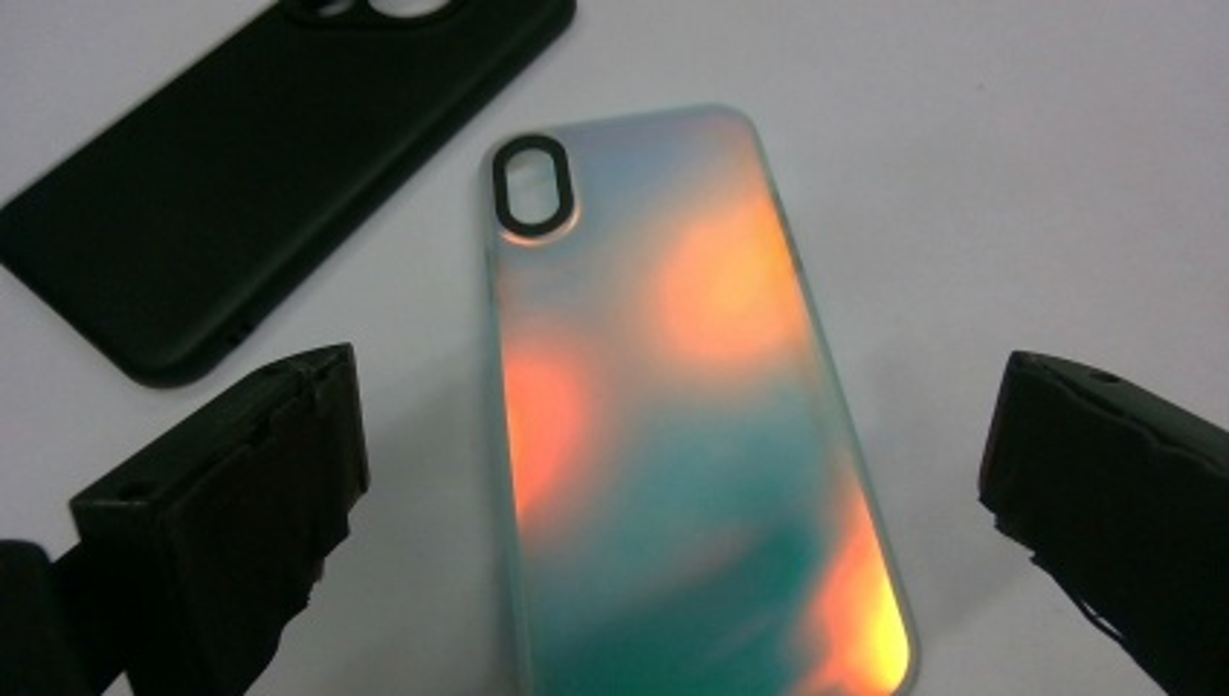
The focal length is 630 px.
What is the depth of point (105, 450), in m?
0.144
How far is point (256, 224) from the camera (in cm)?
15.7
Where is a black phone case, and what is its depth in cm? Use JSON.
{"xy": [178, 224], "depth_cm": 15.8}
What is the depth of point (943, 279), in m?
0.156
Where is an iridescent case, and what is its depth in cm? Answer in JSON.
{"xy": [705, 578], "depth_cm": 12.5}
